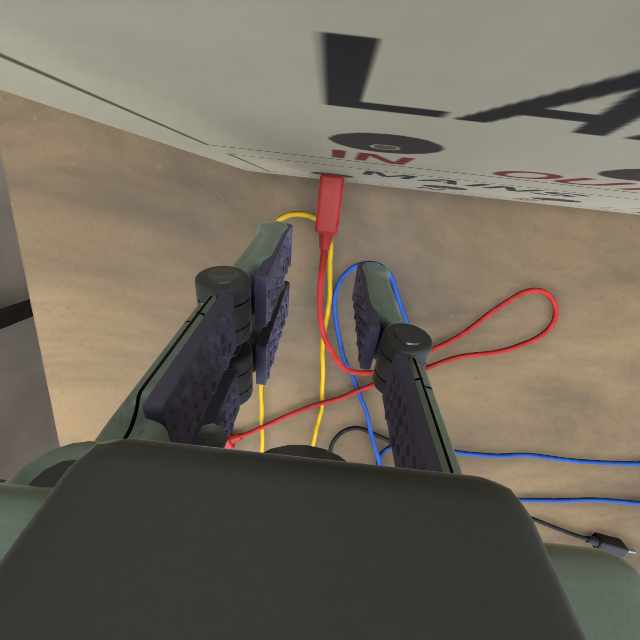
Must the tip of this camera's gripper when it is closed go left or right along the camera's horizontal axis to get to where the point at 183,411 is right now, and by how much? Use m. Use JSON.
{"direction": "left", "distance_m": 0.026}

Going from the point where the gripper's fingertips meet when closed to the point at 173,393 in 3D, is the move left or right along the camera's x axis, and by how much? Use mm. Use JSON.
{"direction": "left", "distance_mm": 26}

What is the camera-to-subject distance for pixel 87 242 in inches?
9.21

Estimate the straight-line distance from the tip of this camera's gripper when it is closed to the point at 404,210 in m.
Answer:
0.121

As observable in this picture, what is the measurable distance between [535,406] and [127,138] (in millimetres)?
351

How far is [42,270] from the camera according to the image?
0.794 ft

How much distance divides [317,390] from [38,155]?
0.249 metres

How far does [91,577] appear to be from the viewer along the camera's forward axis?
1.6cm

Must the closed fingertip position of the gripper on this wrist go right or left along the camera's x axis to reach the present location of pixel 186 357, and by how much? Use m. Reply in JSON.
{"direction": "left", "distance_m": 0.026}

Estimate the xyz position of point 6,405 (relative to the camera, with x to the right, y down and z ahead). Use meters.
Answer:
(-0.895, 0.244, 0.952)

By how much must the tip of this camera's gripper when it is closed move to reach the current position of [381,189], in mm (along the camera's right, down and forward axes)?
(40, -75, 83)

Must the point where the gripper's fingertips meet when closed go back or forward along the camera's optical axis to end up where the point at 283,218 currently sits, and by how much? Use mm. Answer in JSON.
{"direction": "forward", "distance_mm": 88}

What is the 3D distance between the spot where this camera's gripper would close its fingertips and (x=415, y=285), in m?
0.125

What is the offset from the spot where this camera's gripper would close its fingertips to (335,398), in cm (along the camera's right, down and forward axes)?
(1.2, 7.1, 13.0)

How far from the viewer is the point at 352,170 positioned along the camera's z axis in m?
0.128

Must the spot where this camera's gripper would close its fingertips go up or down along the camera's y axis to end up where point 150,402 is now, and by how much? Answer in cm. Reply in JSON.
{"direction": "down", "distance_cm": 2.3}

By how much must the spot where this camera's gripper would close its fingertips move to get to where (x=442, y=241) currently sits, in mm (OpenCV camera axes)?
(83, -44, 93)

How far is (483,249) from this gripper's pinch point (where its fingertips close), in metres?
0.150

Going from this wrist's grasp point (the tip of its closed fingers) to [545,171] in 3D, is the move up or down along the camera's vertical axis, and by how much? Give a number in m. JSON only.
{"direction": "up", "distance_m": 0.025}

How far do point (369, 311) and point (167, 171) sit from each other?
182 millimetres
